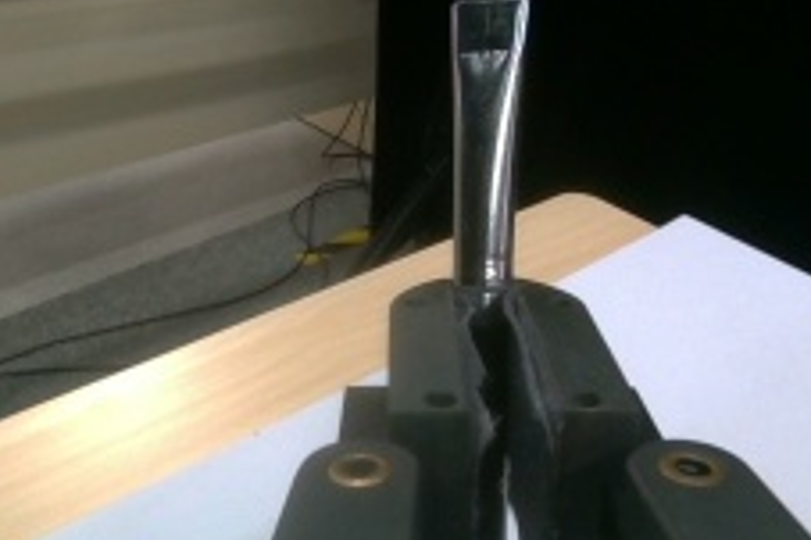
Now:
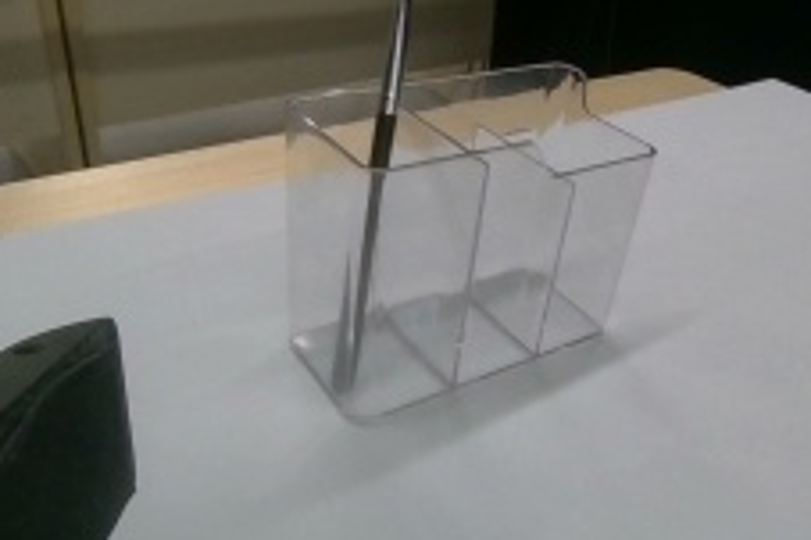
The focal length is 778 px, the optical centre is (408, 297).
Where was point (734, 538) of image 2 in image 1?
out of view
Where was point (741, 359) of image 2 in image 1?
out of view
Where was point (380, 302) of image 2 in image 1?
out of view
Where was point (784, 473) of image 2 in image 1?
out of view
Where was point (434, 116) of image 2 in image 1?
out of view
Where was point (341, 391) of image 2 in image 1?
out of view
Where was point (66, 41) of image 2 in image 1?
out of view
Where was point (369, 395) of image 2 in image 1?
out of view
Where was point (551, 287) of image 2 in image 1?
out of view
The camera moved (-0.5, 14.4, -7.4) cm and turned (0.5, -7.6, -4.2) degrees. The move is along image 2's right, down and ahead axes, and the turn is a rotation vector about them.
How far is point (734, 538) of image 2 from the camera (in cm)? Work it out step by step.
Match in image 1: out of view, so can't triangulate
Depth: about 25.0 cm
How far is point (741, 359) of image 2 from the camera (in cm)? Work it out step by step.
Match in image 1: out of view, so can't triangulate
Depth: about 33.0 cm
